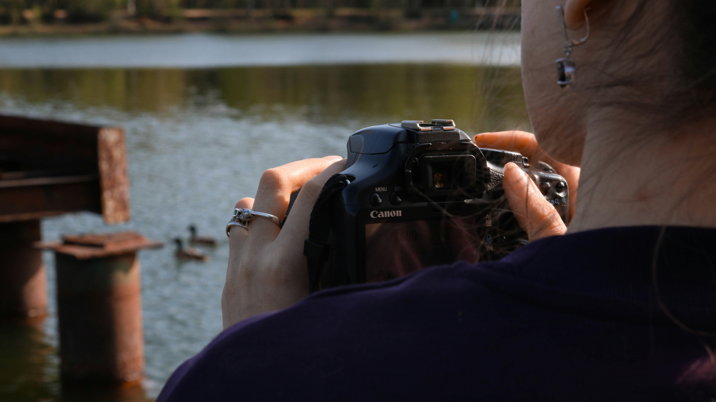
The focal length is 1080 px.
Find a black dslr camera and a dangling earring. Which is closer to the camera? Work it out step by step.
Black dslr camera: at (415, 203), depth ≈ 58.9 cm
Dangling earring: at (568, 45), depth ≈ 44.3 cm
Compare the depths: 44.3 < 58.9
Answer: dangling earring
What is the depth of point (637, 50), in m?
0.429
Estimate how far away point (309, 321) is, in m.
0.435
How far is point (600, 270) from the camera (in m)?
0.416
